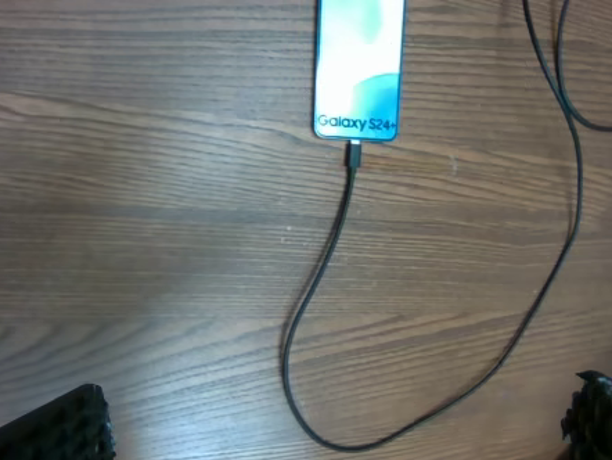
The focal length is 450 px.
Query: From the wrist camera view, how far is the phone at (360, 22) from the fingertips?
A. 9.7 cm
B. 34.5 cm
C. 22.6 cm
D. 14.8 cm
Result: B
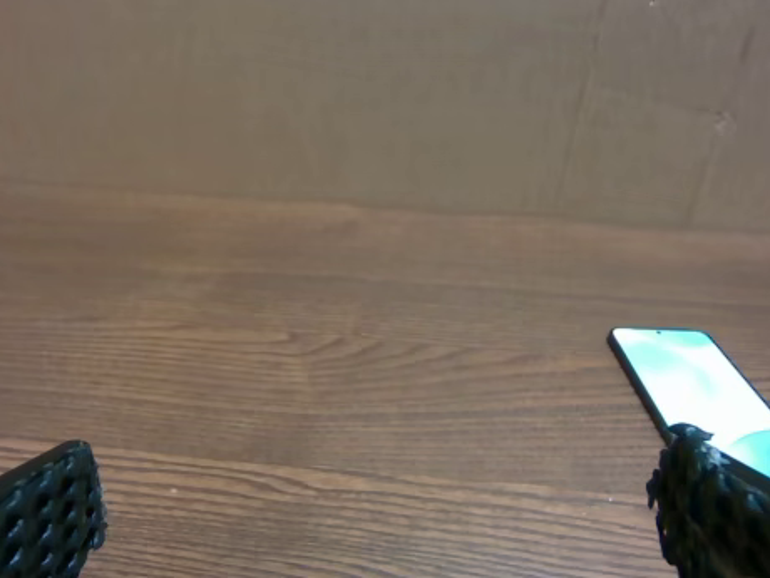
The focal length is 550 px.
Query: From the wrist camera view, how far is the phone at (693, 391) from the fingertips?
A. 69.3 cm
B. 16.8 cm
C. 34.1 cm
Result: C
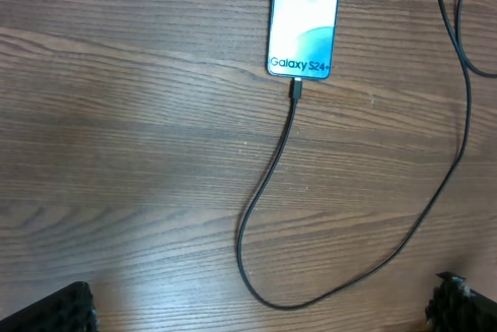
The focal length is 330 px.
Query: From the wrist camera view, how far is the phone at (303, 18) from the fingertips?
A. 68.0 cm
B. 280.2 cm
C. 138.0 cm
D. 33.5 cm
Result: D
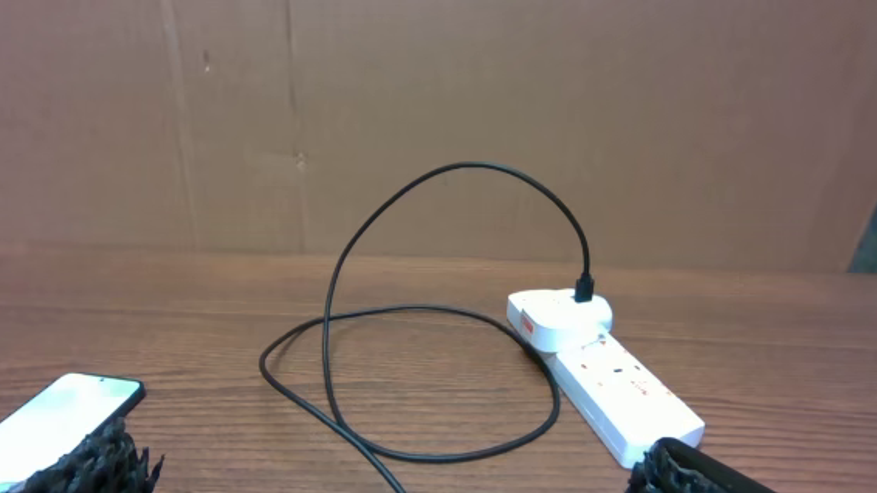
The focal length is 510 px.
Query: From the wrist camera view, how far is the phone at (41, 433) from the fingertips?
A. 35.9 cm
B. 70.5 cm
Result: A
